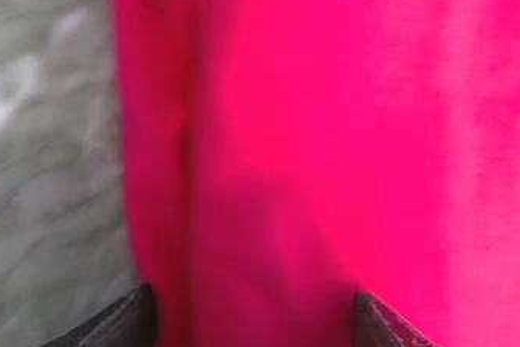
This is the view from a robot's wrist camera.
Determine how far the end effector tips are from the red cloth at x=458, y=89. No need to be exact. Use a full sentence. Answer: The Euclidean distance from the gripper fingertips to the red cloth is 9cm.
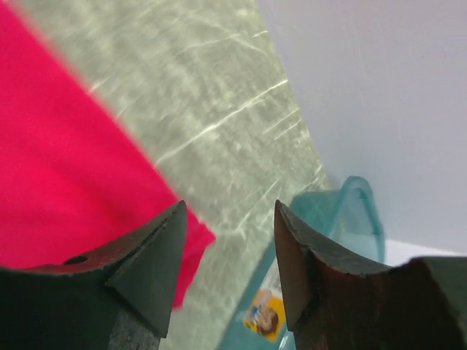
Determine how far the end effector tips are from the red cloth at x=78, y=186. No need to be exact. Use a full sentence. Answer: The Euclidean distance from the gripper fingertips to the red cloth is 11cm.
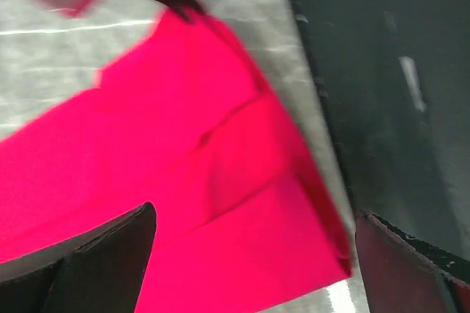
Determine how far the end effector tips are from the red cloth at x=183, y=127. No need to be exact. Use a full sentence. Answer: The Euclidean distance from the gripper fingertips to the red cloth is 18cm.
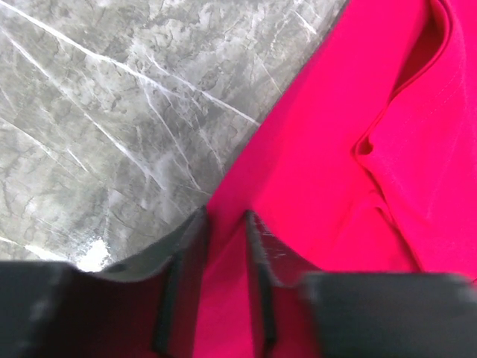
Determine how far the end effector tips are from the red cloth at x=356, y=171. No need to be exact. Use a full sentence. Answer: The Euclidean distance from the gripper fingertips to the red cloth is 8cm.
